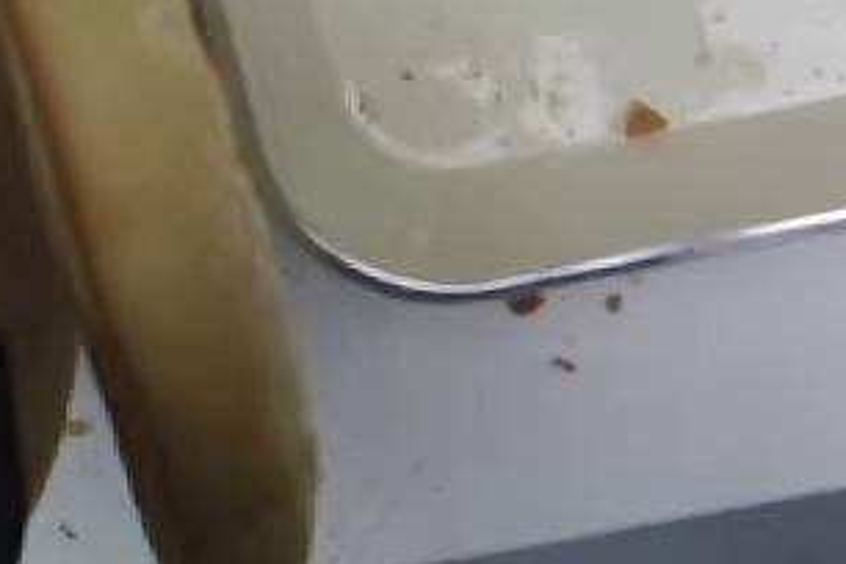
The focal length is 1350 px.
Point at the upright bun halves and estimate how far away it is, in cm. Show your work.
Position in the image: (156, 225)
Edge pixels: (58, 243), (254, 185)
Span in pixels = sqrt((254 - 58)^2 + (243 - 185)^2) = 204 px
Physical span ≈ 1.7 cm
Distance = focal length * physical span / span in pixels = 1350 * 1.7 / 204 = 11.2 cm
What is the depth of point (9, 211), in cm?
17.2
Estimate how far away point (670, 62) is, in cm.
20.7
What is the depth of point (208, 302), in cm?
11.4
